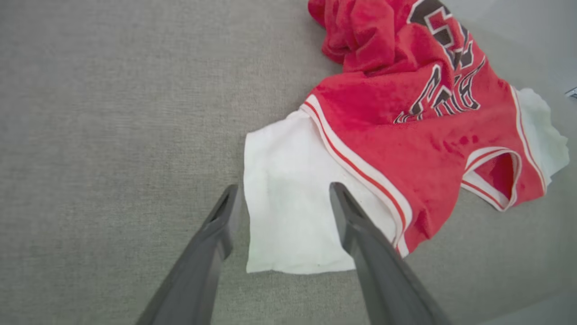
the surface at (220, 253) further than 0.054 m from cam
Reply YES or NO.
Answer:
YES.
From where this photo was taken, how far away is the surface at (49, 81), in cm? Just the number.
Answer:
16.0
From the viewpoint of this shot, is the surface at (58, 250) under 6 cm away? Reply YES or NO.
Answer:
NO.
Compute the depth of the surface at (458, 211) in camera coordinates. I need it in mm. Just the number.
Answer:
213
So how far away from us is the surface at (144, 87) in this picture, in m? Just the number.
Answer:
0.174
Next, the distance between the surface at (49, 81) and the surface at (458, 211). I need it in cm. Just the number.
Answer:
37.2
